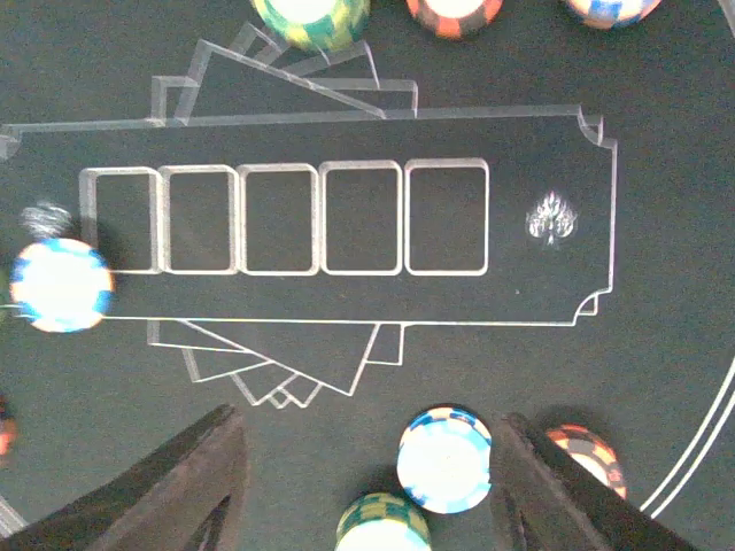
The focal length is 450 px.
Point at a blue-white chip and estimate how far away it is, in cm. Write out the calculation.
Position in the image: (62, 284)
Opposite edges: (10, 285), (113, 285)
Size in pixels = 113 - 10 = 103 px
Real size ≈ 4.3 cm
Distance from the camera = focal length * real size / size in pixels = 450 * 4.3 / 103 = 18.8 cm
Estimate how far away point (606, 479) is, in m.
0.173
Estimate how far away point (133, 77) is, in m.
0.195
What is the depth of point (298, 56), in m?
0.188
